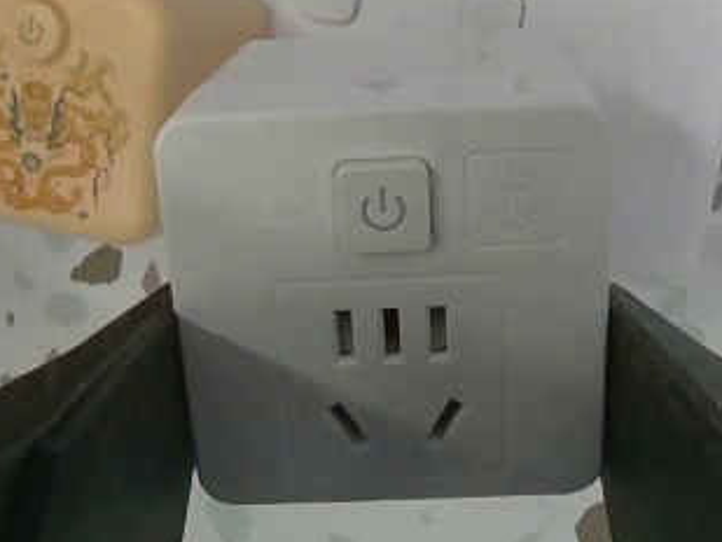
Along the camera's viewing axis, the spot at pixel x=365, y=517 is 30.0 centimetres out.
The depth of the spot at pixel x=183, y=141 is 11.7 centimetres.
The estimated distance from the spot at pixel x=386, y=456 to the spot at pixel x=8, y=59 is 12.2 centimetres.
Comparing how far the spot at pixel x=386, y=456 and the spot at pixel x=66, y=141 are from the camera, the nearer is the spot at pixel x=386, y=456.
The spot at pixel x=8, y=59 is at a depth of 19.3 centimetres.
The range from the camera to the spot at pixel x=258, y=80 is 13.3 centimetres.
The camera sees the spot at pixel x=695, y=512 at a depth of 9.4 centimetres.
